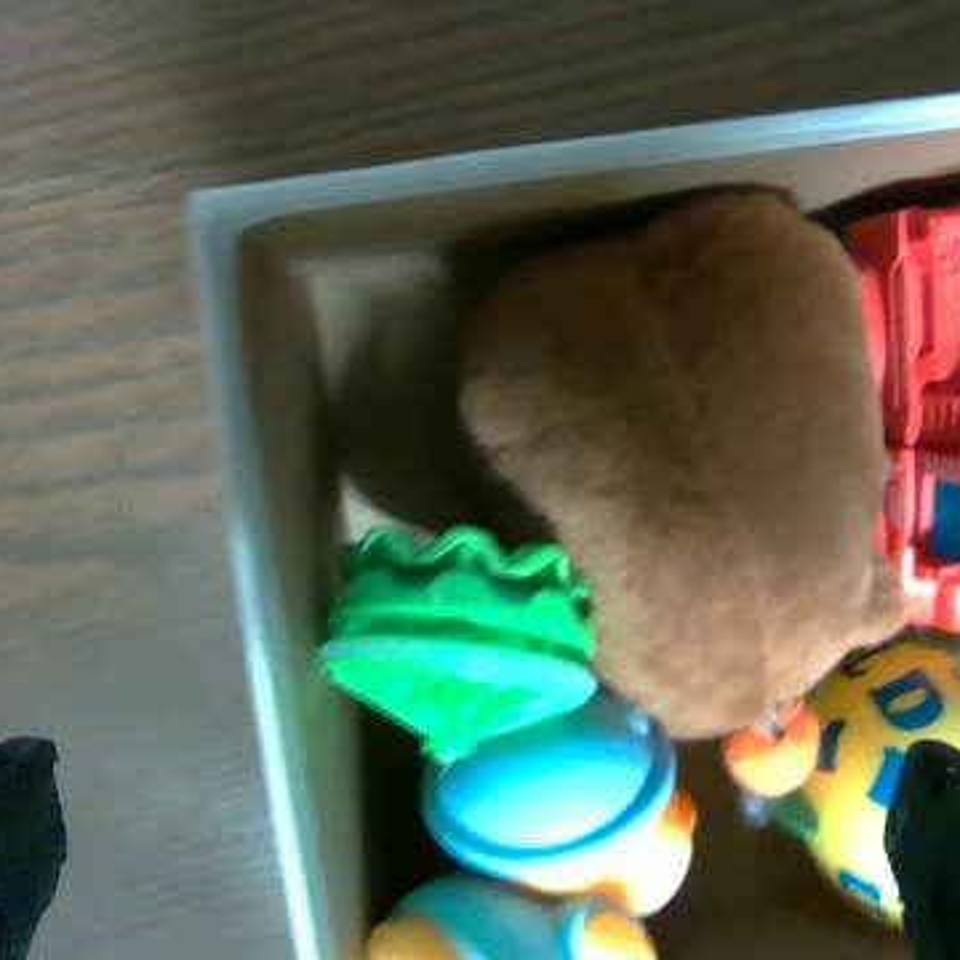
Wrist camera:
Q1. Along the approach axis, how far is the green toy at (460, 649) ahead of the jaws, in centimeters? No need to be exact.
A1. About 5cm along the axis.

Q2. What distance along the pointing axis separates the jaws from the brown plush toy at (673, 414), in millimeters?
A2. Still 64mm.

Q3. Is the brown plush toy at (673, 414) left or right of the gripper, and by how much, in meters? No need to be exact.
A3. Just about 0.04m to the right.

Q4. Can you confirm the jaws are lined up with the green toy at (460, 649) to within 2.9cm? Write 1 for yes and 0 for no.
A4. 1

